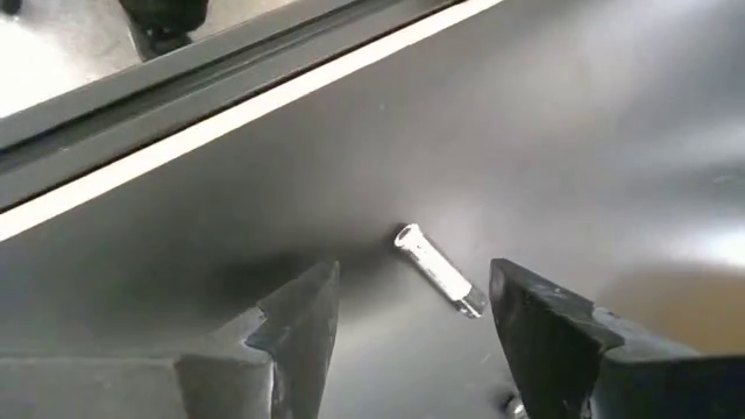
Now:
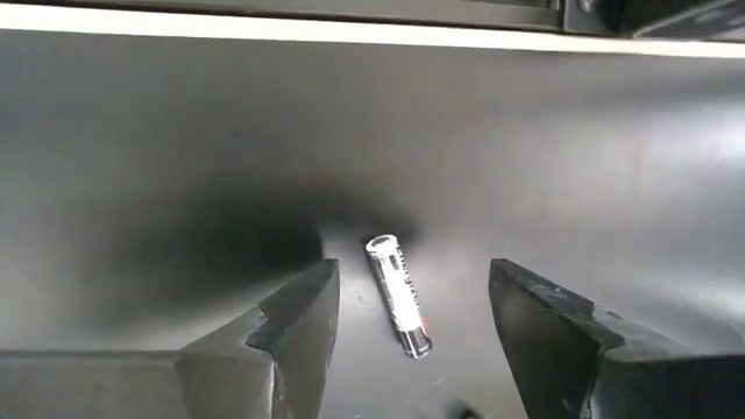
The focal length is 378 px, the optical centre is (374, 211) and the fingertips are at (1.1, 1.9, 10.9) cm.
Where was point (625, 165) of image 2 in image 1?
[577, 78]
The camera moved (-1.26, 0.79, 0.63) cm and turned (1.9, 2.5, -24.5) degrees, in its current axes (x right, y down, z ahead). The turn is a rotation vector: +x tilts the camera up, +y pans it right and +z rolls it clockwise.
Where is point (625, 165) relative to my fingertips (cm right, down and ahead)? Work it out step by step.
Same point in image 1: (577, 78)
Lens distortion: small
Without the rotation = (577, 78) rotated by (-1.9, -2.5, 24.5) degrees = (588, 184)
Parallax in x = 588 − 625 = -37 px
Pixels from centre = 588 − 374 = 214 px
Depth = (focal length × move right − pixels from centre × move ahead) ÷ parallax = (378 × (-1.26) − 214 × 0.63) ÷ (-37) = (-476.28 − 134.82) ÷ (-37) = -611.1 ÷ (-37) = 16.5 cm
Right of the camera = (x − centre x) × depth ÷ focal length = (625 − 374) × 16.5 ÷ 378 = 11.0 cm
Down from the camera = (y − centre y) × depth ÷ focal length = (165 − 211) × 16.5 ÷ 378 = -2.0 cm
Offset = (right, down, depth) − fingertips = (11.0, -2.0, 16.5) − (1.1, 1.9, 10.9) = (9.9, -3.9, 5.6) cm
Between the fingers? no
